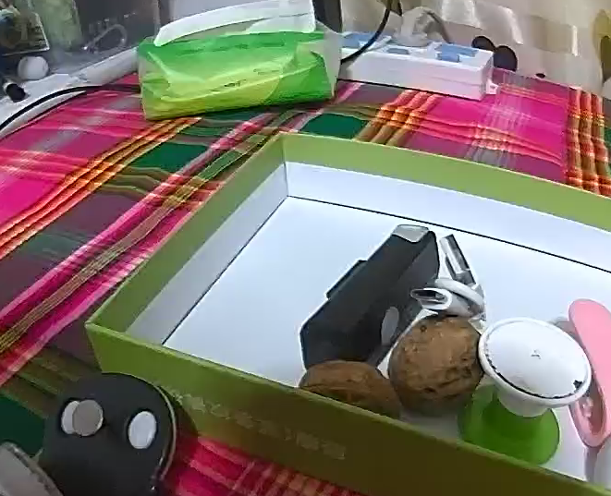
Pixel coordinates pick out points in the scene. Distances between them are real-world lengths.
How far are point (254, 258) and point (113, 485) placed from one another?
4.88 inches

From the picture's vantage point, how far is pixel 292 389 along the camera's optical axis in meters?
0.134

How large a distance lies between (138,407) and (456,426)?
95mm

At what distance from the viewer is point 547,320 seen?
0.206 metres

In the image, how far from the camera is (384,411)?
0.482ft

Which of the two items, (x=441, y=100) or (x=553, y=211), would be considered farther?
(x=441, y=100)

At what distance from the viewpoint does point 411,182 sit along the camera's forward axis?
0.252 meters

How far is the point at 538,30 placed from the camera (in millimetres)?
486

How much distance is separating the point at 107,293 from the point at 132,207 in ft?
0.244

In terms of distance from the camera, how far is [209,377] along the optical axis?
14.4 centimetres

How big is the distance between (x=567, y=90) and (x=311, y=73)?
10.15 inches

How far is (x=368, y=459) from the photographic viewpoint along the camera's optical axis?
0.136 metres

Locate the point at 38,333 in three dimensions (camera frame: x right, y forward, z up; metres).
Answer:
(-0.105, 0.206, -0.032)

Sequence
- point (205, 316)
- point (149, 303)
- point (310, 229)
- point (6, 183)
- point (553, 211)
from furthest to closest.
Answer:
1. point (6, 183)
2. point (310, 229)
3. point (553, 211)
4. point (205, 316)
5. point (149, 303)

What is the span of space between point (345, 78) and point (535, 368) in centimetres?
35.8

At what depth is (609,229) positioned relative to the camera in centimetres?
22.2

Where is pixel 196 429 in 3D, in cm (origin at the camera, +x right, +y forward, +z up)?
(-3.2, 16.1, -5.4)

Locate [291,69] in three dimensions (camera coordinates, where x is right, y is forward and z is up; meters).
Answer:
(-0.005, 0.375, 0.121)

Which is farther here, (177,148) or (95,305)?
(177,148)

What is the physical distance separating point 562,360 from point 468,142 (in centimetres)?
22.6

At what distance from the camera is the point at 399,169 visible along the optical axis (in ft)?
0.825

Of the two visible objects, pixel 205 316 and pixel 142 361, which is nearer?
pixel 142 361

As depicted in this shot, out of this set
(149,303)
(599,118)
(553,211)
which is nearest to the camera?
(149,303)
